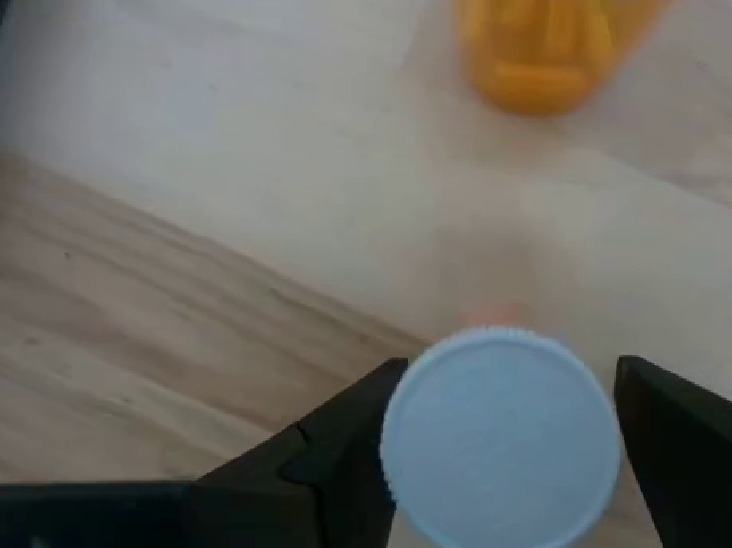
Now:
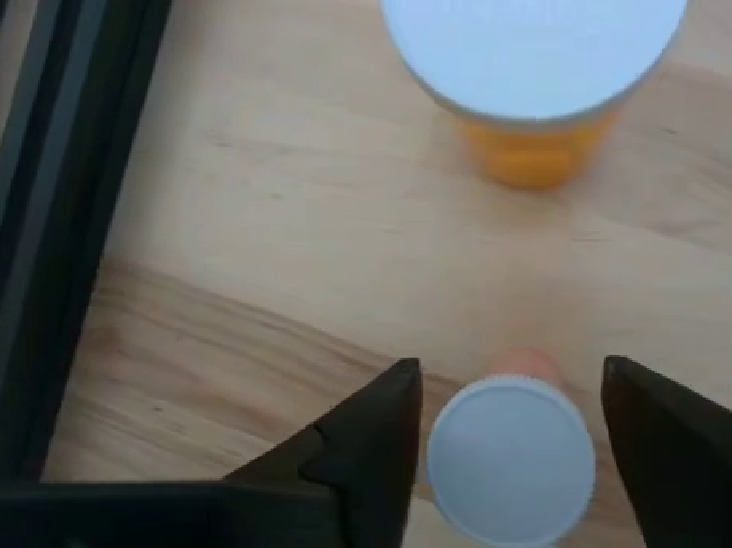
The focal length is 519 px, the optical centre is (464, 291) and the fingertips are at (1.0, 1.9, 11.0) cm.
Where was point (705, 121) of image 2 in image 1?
out of view
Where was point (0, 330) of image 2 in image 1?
out of view
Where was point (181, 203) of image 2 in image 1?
[84, 84]
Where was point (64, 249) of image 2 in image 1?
out of view
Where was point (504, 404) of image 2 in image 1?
[497, 364]
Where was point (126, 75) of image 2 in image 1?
out of view
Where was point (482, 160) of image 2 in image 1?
[477, 70]
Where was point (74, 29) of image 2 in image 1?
out of view
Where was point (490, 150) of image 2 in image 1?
[488, 58]
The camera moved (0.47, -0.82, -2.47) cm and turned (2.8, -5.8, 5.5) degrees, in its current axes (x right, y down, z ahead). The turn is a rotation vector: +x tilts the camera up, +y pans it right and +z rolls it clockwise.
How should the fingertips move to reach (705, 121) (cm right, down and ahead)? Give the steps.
In image 1: out of view, so can't triangulate
Depth ≈ 13.7 cm
Right of the camera = (x - centre x) × depth / focal length = (705 - 464) × 13.7 / 519 = 6.4 cm
Down from the camera = (y - centre y) × depth / focal length = (121 - 291) × 13.7 / 519 = -4.5 cm
From the fingertips = (right, down, depth) - fingertips = (6.4, -4.5, 13.7) - (1.0, 1.9, 11.0) = (5.4, -6.4, 2.7) cm
Is that point where the fingertips would close? no
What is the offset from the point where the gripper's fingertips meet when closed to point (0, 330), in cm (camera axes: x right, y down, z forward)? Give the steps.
In image 1: out of view, so can't triangulate
Depth ≈ 14.5 cm
Right of the camera ≈ -13.2 cm
Down from the camera ≈ 1.1 cm
From the fingertips = (right, down, depth) - fingertips = (-13.2, 1.1, 14.5) - (1.0, 1.9, 11.0) = (-14.2, -0.8, 3.5) cm
Is that point where the fingertips would close? no
